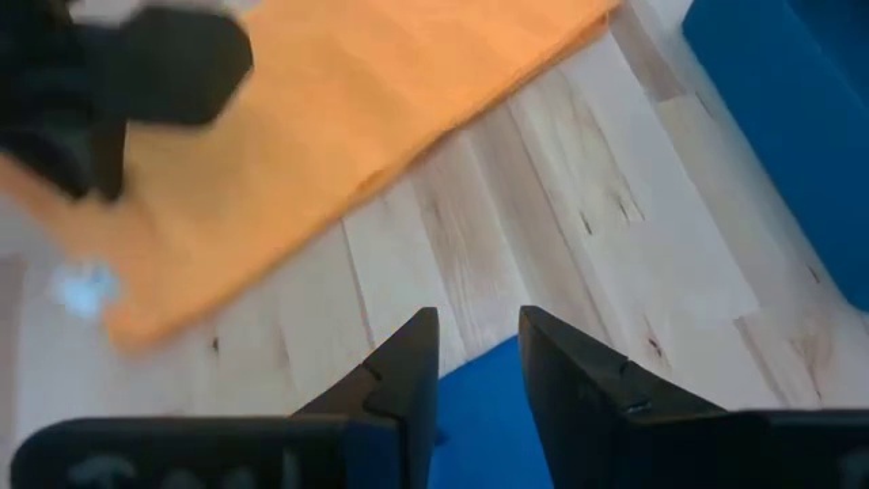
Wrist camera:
TCP to the orange towel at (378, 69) along tool axis = 19 cm
lateral correction for the orange towel = left 4 cm
Image vertical correction to aim the jaws at the orange towel = up
